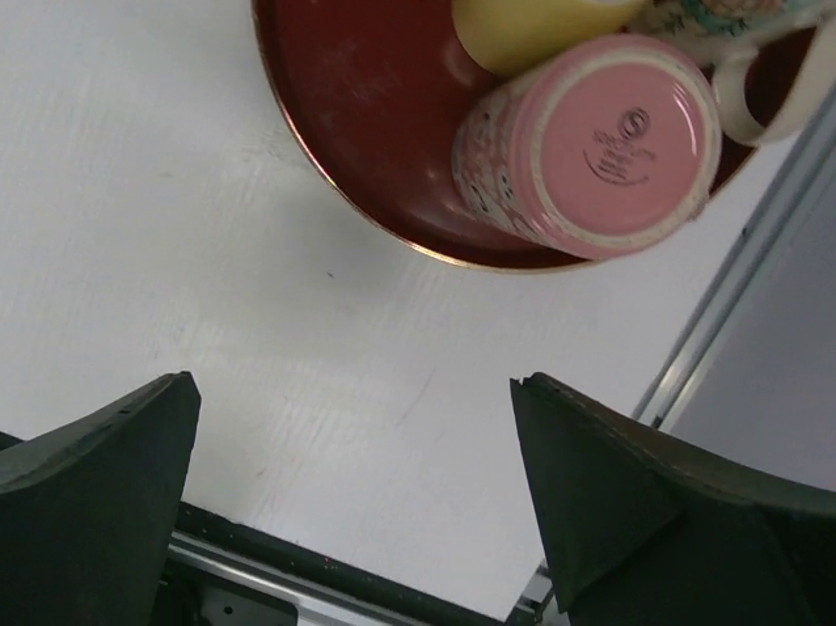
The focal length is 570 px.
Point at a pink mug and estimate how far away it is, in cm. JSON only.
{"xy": [586, 147], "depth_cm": 22.0}
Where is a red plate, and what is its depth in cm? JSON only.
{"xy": [378, 79], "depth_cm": 31.8}
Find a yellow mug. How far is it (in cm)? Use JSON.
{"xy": [516, 30], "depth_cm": 26.2}
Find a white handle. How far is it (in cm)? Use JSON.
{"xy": [767, 134], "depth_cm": 28.0}
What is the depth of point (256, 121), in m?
0.325
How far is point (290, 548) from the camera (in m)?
0.391
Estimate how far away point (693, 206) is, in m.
0.224
